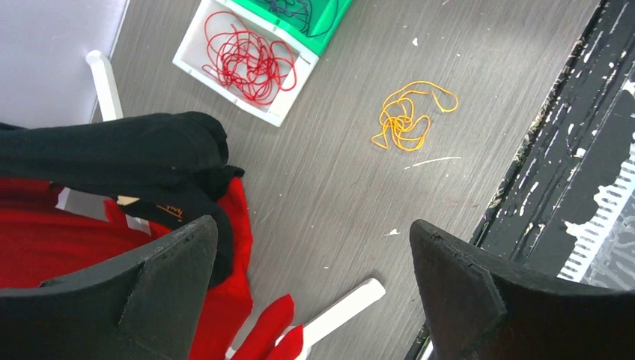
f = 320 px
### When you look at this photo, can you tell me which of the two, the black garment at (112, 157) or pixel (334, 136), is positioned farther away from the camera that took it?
pixel (334, 136)

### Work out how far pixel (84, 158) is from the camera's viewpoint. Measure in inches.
9.0 inches

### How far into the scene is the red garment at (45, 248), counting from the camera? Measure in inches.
14.6 inches

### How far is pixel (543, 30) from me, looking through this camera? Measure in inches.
16.7 inches

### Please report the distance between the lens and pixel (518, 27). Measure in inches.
17.0 inches

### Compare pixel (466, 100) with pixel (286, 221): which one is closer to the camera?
pixel (466, 100)

